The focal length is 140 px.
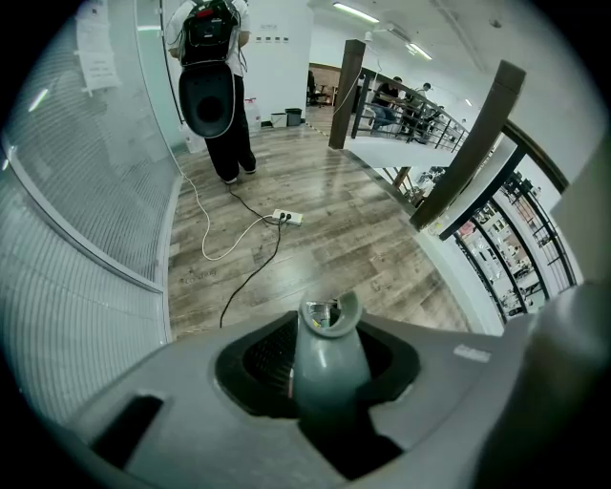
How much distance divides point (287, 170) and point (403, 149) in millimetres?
2380

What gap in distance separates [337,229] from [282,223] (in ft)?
1.278

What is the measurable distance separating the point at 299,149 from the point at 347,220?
4.076ft

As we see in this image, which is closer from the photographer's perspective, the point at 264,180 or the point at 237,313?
the point at 237,313

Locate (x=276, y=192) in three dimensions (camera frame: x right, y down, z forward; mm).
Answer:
(-271, -422, 1161)

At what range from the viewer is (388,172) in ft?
8.506

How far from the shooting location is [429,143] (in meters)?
2.670

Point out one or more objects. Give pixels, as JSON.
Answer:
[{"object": "grey dustpan handle", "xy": [325, 348]}]

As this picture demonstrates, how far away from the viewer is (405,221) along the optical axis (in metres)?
1.106

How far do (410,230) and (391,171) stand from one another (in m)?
2.694

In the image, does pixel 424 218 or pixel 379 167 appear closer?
pixel 424 218

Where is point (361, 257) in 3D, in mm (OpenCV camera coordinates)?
(337, 95, 891)

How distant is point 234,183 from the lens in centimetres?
120.1

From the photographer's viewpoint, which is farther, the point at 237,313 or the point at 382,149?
the point at 382,149

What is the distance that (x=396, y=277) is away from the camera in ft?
2.725

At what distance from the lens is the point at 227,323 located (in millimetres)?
630

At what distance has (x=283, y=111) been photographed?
1.997 meters

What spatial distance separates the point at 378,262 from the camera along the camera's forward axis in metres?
0.882
